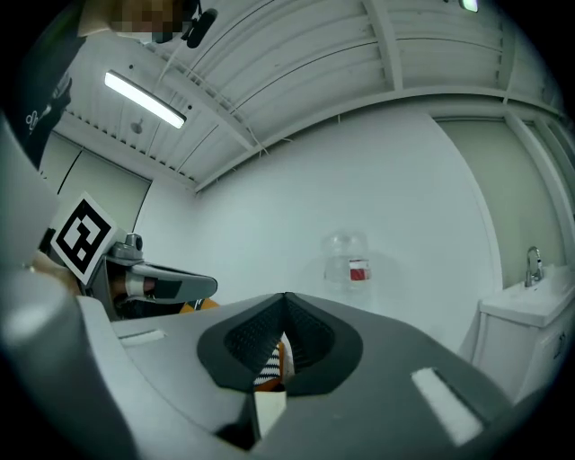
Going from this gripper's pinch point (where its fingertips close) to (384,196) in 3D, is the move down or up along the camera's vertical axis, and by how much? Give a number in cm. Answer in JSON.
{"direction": "up", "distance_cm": 27.0}

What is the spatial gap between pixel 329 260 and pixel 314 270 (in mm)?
308

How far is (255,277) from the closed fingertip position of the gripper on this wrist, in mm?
1221

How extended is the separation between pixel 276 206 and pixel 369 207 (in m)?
0.859

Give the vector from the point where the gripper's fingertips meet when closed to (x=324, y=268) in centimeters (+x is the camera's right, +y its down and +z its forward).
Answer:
(21.0, 17.5, 59.9)

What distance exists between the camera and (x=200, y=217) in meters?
2.247

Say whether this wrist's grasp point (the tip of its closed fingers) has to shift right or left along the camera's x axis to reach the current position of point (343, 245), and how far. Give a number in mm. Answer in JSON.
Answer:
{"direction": "right", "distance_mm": 292}

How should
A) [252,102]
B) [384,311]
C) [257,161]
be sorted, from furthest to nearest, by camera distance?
1. [257,161]
2. [252,102]
3. [384,311]

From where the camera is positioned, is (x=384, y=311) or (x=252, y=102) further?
(x=252, y=102)

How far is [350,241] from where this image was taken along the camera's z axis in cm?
65.3

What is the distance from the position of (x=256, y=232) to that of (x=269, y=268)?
416 millimetres

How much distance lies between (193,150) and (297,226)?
2.188m

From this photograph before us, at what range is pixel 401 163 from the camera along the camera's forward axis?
0.831 m

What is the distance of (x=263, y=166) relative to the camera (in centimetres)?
172.3

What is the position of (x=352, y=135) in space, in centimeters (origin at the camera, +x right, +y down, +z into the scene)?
(66.3, -92.7, 115.3)

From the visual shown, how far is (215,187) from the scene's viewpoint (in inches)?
91.69

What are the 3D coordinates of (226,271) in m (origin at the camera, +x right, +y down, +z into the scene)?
(-0.694, 0.523, 1.438)

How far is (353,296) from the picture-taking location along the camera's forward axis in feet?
1.818

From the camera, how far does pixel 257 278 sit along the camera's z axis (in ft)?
3.935

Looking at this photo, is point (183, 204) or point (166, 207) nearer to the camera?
point (166, 207)

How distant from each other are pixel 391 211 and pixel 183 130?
2.656 meters

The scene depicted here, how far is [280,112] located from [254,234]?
1511 mm

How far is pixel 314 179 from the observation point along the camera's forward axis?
1.226m

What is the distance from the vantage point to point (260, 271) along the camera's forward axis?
120.2 cm

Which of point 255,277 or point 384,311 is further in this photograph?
point 255,277

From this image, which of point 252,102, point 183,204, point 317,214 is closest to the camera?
point 317,214

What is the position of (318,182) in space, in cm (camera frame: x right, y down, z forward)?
(28.4, -39.7, 119.4)
